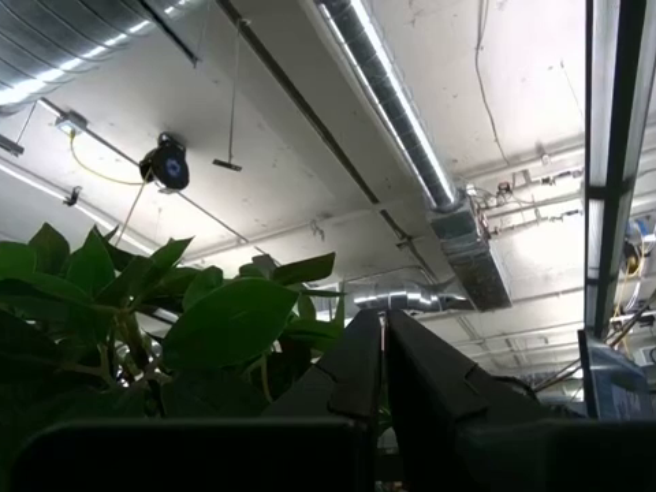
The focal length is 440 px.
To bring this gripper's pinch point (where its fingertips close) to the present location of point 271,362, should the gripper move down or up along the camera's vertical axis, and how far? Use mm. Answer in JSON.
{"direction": "down", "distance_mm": 32}

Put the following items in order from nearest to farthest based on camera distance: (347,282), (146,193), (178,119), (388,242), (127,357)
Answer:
(127,357), (178,119), (146,193), (388,242), (347,282)

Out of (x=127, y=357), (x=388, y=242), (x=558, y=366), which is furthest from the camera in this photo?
(x=558, y=366)

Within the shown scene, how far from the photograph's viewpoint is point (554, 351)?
480.9cm

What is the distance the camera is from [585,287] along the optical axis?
9.117ft

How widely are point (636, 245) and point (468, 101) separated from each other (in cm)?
207.1

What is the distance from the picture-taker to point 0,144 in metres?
2.443

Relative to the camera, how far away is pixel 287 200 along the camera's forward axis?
3.266 m

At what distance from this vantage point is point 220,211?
11.206ft

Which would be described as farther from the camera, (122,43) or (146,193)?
(146,193)

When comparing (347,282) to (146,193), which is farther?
(347,282)

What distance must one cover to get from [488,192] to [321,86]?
1.326 metres

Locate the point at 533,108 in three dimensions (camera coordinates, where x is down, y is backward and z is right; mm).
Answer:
(-780, -2476, 1169)

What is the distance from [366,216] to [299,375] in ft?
10.614

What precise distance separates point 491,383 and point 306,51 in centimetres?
241.6

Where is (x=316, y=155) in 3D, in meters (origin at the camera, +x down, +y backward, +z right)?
(-0.584, -2.865, -0.073)

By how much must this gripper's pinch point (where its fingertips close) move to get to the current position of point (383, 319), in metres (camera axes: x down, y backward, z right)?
(-0.004, 0.012, -0.001)

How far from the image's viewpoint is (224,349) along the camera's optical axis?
0.450 feet

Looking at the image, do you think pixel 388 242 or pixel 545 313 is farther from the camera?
pixel 545 313

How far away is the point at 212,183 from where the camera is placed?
10.314 feet

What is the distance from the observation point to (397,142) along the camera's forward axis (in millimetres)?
2335

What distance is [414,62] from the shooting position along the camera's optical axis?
228.9 cm

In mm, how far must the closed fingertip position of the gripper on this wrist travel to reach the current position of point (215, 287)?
64

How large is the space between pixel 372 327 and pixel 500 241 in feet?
11.513

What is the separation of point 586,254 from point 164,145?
2.614m

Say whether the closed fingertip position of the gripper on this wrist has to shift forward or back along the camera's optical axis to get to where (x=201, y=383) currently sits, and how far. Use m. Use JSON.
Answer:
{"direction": "forward", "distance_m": 0.020}

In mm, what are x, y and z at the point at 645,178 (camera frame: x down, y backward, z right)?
(-439, -2787, 2062)
